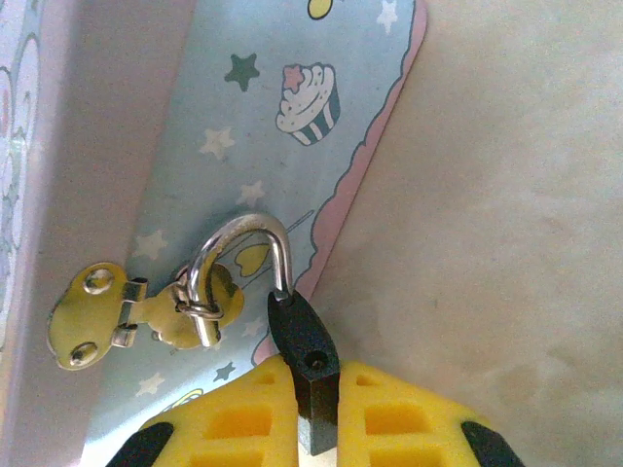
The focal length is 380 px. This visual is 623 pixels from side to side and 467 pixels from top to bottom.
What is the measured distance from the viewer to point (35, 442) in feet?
0.256

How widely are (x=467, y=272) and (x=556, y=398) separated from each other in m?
0.030

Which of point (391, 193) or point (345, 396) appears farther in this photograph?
point (391, 193)

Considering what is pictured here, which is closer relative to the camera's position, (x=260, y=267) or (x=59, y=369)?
(x=59, y=369)

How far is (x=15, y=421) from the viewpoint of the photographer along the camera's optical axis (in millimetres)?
72

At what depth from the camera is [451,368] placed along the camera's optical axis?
9.0cm

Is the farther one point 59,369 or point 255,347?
point 255,347

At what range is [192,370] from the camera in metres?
0.101

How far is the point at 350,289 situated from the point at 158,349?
0.174 feet

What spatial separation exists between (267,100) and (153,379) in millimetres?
71

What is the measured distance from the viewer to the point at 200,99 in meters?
0.066

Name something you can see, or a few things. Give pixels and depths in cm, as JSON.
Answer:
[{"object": "box", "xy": [243, 126], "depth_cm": 7.4}, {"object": "padlock", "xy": [306, 352], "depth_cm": 8.8}, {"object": "hasp", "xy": [146, 313], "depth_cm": 7.9}]

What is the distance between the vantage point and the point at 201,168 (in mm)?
73

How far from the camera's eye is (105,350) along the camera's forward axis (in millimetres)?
76

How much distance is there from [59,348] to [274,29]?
7.0cm

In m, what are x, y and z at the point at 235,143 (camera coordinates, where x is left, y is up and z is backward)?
(0.015, 0.018, -0.075)

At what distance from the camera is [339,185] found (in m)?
0.101

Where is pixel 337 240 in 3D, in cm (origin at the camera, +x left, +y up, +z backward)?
(-0.8, -0.1, -11.4)
